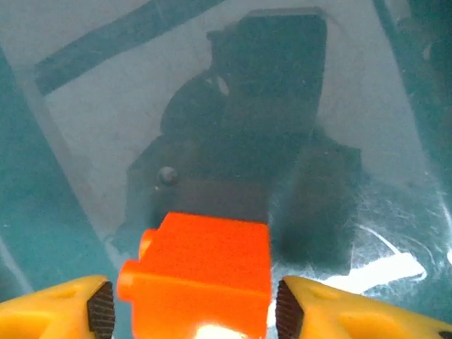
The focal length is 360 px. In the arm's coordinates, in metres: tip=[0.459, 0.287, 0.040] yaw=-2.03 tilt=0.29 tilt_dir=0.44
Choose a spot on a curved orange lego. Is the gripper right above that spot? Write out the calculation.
Curved orange lego: pixel (196, 289)
Where the gripper would land: (195, 292)
Offset right in the picture ~ 0.004 m
Offset up in the picture ~ 0.014 m
Picture right, in the arm's axes = (cos(yaw), sin(yaw)) = (cos(-2.03), sin(-2.03)) = (-0.443, -0.896)
Picture up, in the arm's axes = (-sin(yaw), cos(yaw)) = (0.896, -0.443)
Move = offset right * picture right + offset up * picture up = 0.004 * (-0.443, -0.896) + 0.014 * (0.896, -0.443) = (0.011, -0.010) m
Goal = tip + move = (0.459, 0.287) + (0.011, -0.010) = (0.470, 0.277) m
Distance to move = sqrt(0.011**2 + (-0.010)**2) = 0.015 m
Lined up (within 0.02 m)? 0.015 < 0.02, so yes
